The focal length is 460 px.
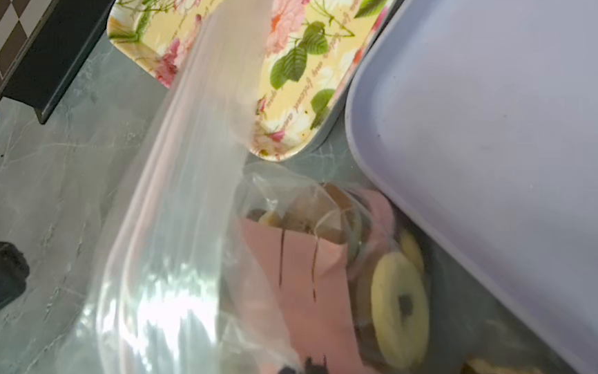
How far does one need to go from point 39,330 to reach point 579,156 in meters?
0.309

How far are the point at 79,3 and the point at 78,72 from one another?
51 mm

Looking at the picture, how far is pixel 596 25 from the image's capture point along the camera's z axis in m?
0.152

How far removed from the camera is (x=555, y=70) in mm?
156

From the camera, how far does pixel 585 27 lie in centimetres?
15.3

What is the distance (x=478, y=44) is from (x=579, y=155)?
2.11 inches

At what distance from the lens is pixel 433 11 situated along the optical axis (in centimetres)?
18.7

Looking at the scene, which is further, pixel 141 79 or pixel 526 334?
pixel 141 79

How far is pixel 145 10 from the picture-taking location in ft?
1.058

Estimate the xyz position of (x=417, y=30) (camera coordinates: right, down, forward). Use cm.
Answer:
(5.0, -6.2, 18.9)

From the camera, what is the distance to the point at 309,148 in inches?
8.23

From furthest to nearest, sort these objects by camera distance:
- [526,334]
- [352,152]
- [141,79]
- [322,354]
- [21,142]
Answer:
1. [21,142]
2. [141,79]
3. [352,152]
4. [526,334]
5. [322,354]

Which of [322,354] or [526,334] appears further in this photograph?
[526,334]

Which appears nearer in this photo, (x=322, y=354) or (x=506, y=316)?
(x=322, y=354)

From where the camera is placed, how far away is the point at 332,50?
21.5 cm

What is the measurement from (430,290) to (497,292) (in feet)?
0.088

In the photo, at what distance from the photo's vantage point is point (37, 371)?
0.292 metres

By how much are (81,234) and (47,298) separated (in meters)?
0.043

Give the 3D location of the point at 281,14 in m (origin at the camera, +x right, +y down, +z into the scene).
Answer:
(-0.009, -0.086, 0.239)

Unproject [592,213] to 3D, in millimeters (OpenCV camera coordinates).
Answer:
(90, 7, 143)

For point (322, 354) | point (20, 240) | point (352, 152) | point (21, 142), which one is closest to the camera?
point (322, 354)

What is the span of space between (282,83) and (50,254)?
7.87 inches

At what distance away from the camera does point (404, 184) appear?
176 mm
